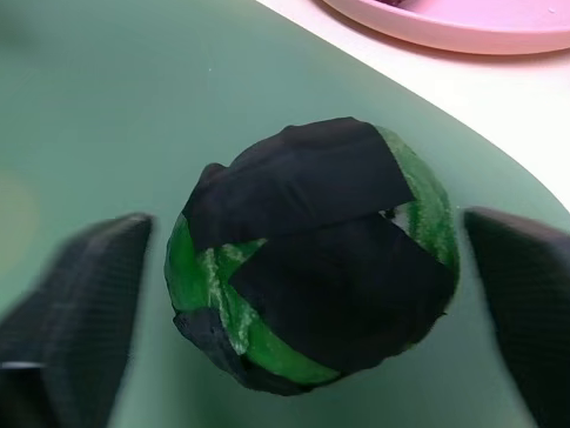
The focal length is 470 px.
Query: I'd like the distance from the camera to the ball at (312, 254). Use cm. Reply in plain English.
Result: Estimated at 7.7 centimetres.
Query: Estimate the distance that separates the ball at (312, 254) and point (477, 64). Use cm. Reply in plain English.
Result: That's roughly 16.5 centimetres.
Query: Checking: how far is point (89, 278) from my camera right now? Use cm. Reply in plain English.
Result: It's about 6.6 centimetres away.
Query: Between point (205, 19) and point (326, 308), which is nearer the lens? Reply in plain English.
Result: Point (326, 308) is closer.
Query: Which is farther away in this picture, point (129, 263) or point (279, 8)? Reply in plain English.
Result: Point (279, 8) is the more distant one.
Query: distance camera point (123, 272)
Use cm. Reply in plain English.
Result: I'd estimate 8.1 centimetres.
Query: Let me know the depth of point (477, 64). Use cm. Reply in plain English.
Result: Approximately 20.3 centimetres.
Query: Kindly provide the distance between point (205, 19) and point (89, 278). Use cm. Reply in plain English.
Result: Around 17.8 centimetres, point to point.
